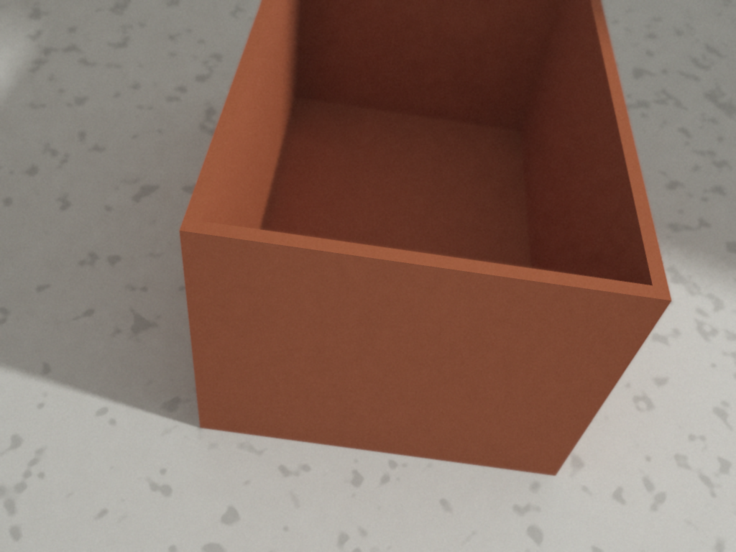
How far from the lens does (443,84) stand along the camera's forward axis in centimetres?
30.7

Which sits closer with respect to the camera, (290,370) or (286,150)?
(290,370)

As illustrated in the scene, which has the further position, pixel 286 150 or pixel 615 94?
pixel 286 150

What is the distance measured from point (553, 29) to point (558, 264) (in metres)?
0.103

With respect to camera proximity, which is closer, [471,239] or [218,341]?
[218,341]

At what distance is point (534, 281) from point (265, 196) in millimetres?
131

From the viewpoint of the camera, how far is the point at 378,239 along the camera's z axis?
0.882 feet

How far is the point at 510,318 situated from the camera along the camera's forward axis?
0.167m

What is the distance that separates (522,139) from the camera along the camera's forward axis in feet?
1.032

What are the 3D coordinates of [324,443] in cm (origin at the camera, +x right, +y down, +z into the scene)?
(-1.2, 4.8, 21.6)

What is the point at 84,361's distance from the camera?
22.6cm

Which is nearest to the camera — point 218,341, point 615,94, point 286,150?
point 218,341

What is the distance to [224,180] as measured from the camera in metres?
0.179

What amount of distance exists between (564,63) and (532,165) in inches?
1.66

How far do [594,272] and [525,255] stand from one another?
2.88 inches

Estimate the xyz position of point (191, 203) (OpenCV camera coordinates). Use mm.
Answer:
(-38, -16, 161)

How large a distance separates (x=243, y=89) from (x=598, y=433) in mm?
145

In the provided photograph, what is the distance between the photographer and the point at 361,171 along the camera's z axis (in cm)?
29.2

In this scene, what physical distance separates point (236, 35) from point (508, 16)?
0.132m

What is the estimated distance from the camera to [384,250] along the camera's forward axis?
158 millimetres

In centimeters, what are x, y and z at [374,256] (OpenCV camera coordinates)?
(0.1, -0.4, 15.7)

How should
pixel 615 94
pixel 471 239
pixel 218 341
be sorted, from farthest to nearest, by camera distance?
1. pixel 471 239
2. pixel 615 94
3. pixel 218 341

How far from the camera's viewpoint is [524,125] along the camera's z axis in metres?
0.314
